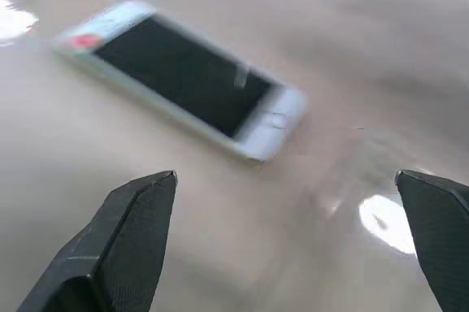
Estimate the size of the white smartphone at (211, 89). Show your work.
Physical size ≈ 12.7 cm
Endpoints: (89, 20), (287, 133)
Size in pixels = √((287 - 89)² + (133 - 20)²) = 228 px
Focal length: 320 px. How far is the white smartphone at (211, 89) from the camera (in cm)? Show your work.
Distance from the camera = focal length × physical size / size in pixels = 320 × 12.7 / 228 = 17.8 cm
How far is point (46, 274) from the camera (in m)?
0.06
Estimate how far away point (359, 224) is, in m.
0.14
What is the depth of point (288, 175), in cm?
15.1
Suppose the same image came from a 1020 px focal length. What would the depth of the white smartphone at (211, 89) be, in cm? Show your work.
Distance from the camera = focal length × physical size / size in pixels = 1020 × 12.7 / 228 = 56.8 cm
